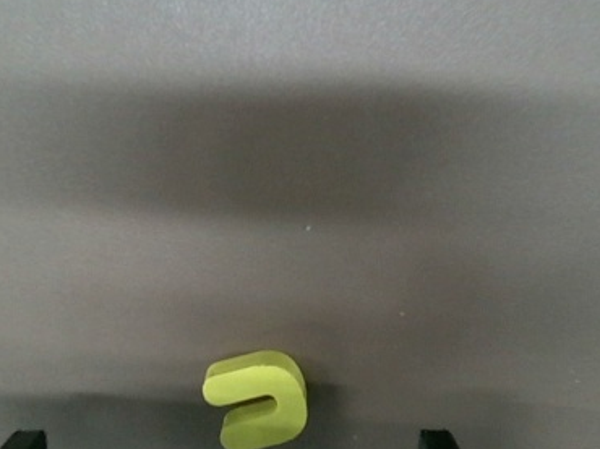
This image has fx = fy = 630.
- Can you tell how far the spot at pixel (368, 54) is from the camera? (in centimeters) Roughly is fine. Tell me briefly.
- It's roughly 14 centimetres from the lens.
- What depth does the camera see the spot at pixel (484, 125) at? (in centimeters) Roughly is fine. Tell me briefly.
- It's roughly 15 centimetres from the lens.
- Roughly how far is the spot at pixel (317, 339) from the spot at pixel (265, 185) in the actual scene? (in centimeters) Roughly is fine. Tell me briefly.
- Just about 4 centimetres.
- How much distance separates the camera from the spot at pixel (595, 183)? (in centimeters) Roughly is fine. Tell me briefly.
- Close to 15 centimetres.
- distance camera the spot at pixel (39, 312)
(in centimeters) Roughly is fine. Tell me briefly.
- The spot at pixel (39, 312) sits about 16 centimetres away.
